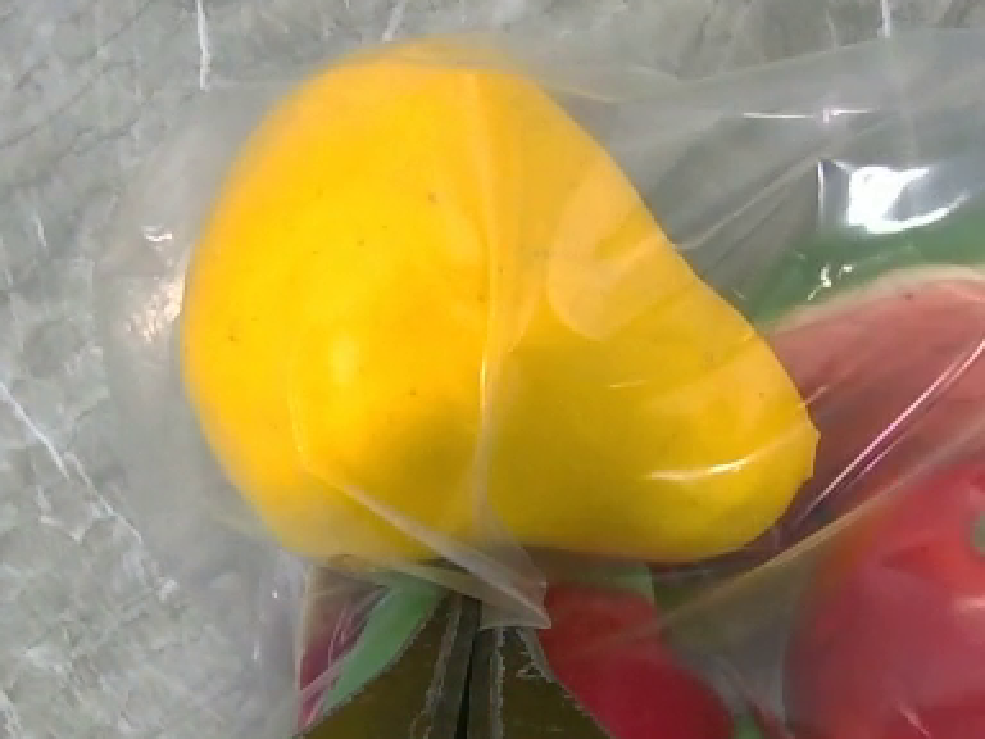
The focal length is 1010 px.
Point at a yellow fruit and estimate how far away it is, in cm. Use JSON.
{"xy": [452, 345], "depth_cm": 12.6}
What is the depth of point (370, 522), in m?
0.131
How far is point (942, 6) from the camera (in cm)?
18.7
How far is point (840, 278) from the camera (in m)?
0.192
